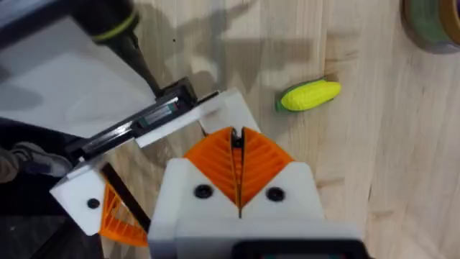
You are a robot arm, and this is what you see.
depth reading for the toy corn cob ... 35.3cm.
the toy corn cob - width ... 3.7cm.
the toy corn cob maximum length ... 8.9cm.
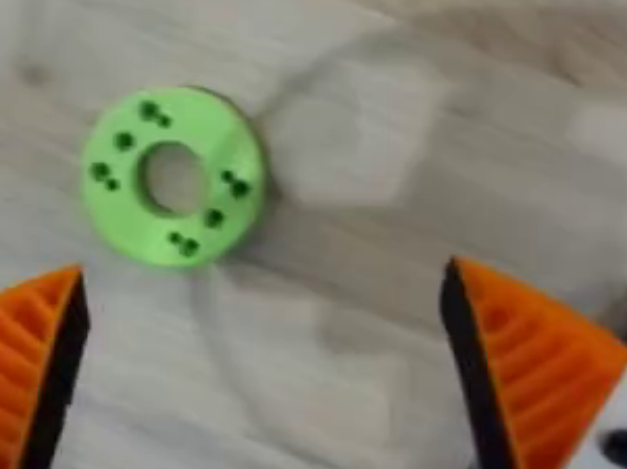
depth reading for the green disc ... 36.1cm.
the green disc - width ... 8.8cm.
